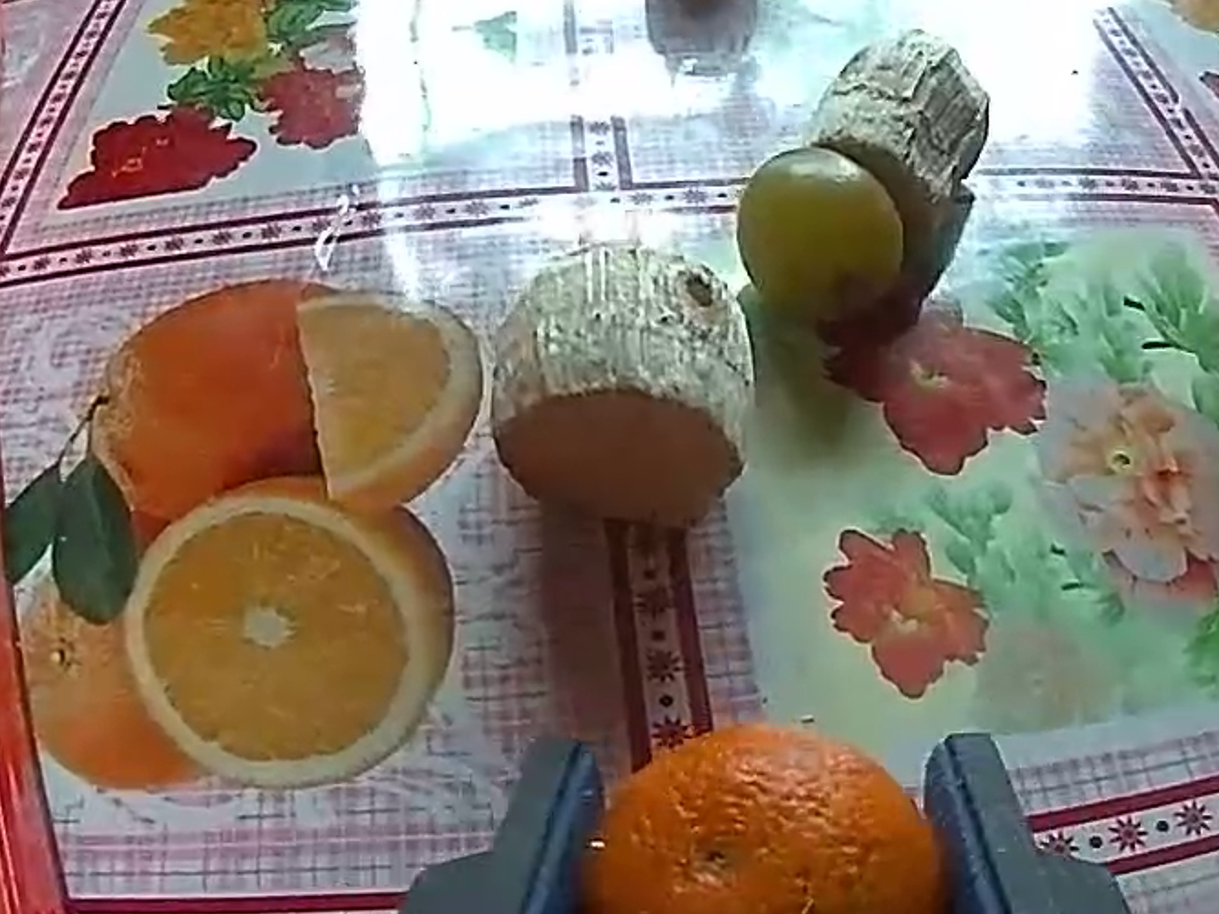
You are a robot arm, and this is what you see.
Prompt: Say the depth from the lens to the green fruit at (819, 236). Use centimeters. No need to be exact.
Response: About 17 cm.

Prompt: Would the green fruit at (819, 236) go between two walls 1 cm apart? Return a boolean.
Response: False

